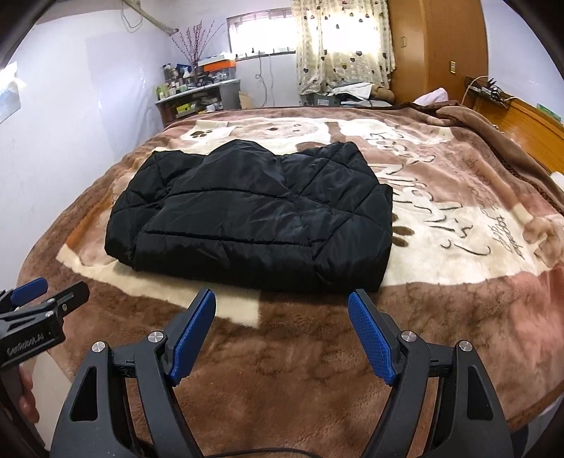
Query: Locate a black quilted jacket and estimate the distance from the camera (m). If it isn't there, say can't see it.
Result: (254, 218), 0.301 metres
Query: Depth estimate for the cluttered shelf, please. Tell me briefly. If it isn't there, say can't see it.
Result: 1.601 metres from the camera.
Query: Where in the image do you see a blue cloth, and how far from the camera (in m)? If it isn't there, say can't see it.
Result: can't see it
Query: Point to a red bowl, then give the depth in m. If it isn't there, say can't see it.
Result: can't see it
